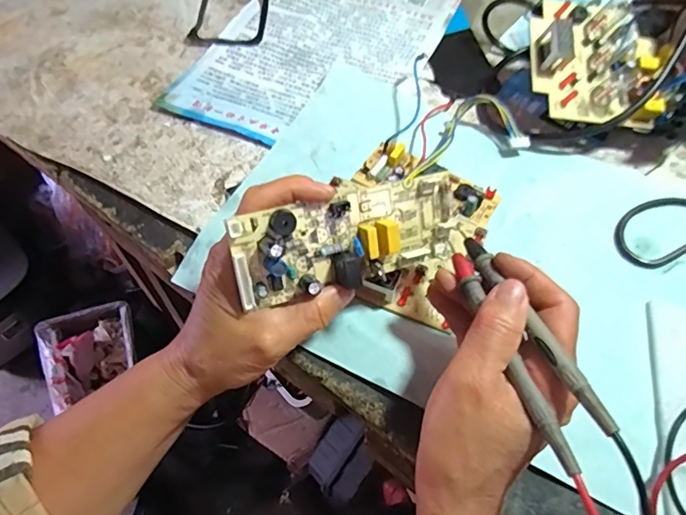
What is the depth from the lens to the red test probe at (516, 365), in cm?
25.1
